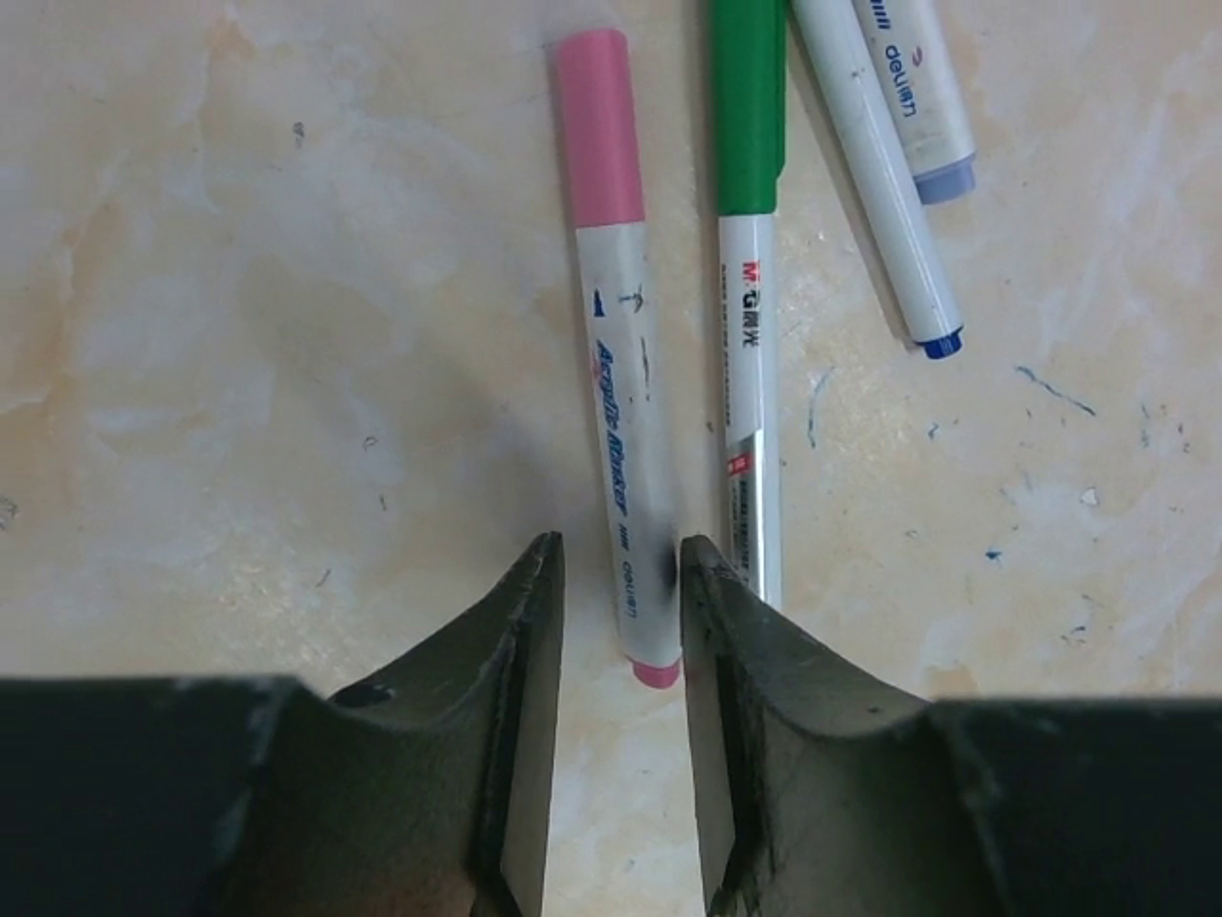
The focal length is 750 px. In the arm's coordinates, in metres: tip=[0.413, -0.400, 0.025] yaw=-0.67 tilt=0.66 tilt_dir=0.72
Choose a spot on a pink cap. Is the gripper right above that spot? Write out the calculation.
Pink cap: pixel (592, 58)
Spot straight below the gripper: (625, 555)
Gap right in the image: about -0.006 m
Gap up in the image: about 0.090 m
Image right, in the arm's axes = (cos(yaw), sin(yaw)) = (cos(-0.67), sin(-0.67)) = (0.784, -0.621)
Image up, in the arm's axes = (-sin(yaw), cos(yaw)) = (0.621, 0.784)
Move = gap right * image right + gap up * image up = -0.006 * (0.784, -0.621) + 0.090 * (0.621, 0.784) = (0.051, 0.074) m
Goal = tip + move = (0.413, -0.400) + (0.051, 0.074) = (0.464, -0.326) m
Length of the move = sqrt(0.051^2 + 0.074^2) = 0.090 m
Lined up (within 0.02 m)? 0.090 >= 0.02, so no
